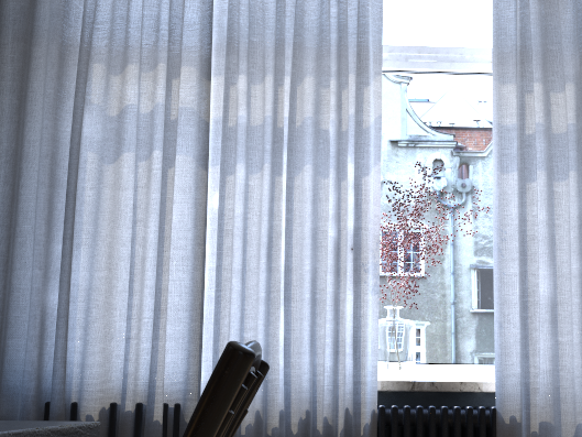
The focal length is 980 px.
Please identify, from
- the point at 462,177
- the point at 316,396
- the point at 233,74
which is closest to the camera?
the point at 316,396

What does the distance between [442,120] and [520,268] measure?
2.77 feet

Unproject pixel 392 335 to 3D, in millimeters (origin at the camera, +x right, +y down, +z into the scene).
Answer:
(388, 446, 3715)

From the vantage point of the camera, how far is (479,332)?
3.95 metres

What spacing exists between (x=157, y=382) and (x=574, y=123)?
185cm

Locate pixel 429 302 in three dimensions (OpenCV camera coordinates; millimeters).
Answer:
(570, 344, 3980)

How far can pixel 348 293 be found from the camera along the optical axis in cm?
362

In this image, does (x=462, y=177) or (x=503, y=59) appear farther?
(x=462, y=177)

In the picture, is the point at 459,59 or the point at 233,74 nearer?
the point at 233,74

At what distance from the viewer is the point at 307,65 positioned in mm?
3775

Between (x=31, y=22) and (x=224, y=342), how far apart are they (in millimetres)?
1454

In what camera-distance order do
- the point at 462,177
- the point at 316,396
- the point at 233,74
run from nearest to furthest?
the point at 316,396
the point at 233,74
the point at 462,177

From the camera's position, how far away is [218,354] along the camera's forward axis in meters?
3.53

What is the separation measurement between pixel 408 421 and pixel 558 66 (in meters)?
1.47

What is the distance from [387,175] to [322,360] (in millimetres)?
937

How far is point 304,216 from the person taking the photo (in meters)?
3.66

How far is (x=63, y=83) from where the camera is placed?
12.5 ft

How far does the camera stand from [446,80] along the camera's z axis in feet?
13.6

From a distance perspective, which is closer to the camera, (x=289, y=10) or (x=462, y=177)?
(x=289, y=10)

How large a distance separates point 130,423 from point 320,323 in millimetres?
767

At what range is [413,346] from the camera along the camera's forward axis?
12.3ft

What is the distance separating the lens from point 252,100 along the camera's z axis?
12.2 ft

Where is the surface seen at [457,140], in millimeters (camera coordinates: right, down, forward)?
(706, -332, 4103)
